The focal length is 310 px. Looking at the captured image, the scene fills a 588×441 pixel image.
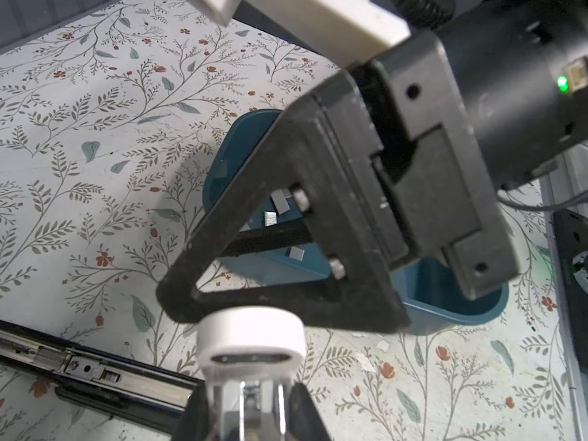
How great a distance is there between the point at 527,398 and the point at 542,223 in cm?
22.3

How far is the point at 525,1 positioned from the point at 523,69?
0.02 meters

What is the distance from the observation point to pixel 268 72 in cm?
48.4

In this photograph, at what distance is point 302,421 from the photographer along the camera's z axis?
7.1cm

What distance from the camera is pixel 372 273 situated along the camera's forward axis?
0.09 m

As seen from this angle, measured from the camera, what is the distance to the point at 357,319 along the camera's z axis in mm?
96

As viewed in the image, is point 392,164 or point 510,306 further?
point 510,306

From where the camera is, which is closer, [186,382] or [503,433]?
[186,382]

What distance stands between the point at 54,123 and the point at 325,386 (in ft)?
1.23

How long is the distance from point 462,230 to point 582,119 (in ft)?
0.18

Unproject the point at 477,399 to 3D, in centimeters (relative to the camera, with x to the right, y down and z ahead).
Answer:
(14.4, 13.5, 27.5)

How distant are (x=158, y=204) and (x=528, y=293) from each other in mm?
386

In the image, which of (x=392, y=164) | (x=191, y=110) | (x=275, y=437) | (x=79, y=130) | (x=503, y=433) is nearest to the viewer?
(x=275, y=437)

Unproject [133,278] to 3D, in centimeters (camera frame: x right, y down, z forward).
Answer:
(-13.6, 4.6, 24.6)

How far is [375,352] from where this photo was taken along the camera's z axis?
27.2cm

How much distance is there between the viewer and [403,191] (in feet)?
0.27

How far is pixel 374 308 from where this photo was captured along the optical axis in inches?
3.68

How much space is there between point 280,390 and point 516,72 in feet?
0.34

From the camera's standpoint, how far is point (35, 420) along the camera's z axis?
176 millimetres

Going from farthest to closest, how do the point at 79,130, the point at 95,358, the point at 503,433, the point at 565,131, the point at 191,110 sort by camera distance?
the point at 191,110, the point at 79,130, the point at 503,433, the point at 95,358, the point at 565,131

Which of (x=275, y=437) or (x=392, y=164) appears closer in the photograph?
(x=275, y=437)

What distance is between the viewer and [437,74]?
76 millimetres

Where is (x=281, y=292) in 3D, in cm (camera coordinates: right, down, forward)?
(-0.5, 2.3, 10.5)
